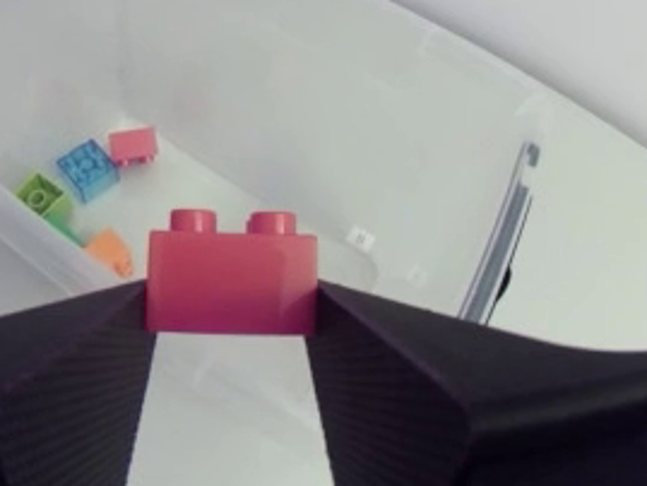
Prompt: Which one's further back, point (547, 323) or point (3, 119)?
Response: The farther one is point (547, 323).

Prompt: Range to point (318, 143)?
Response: The depth is 0.320 m.

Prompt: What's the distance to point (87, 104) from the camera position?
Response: Somewhere near 0.347 m.

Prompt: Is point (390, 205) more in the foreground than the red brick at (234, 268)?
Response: no

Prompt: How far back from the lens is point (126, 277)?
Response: The depth is 0.324 m.

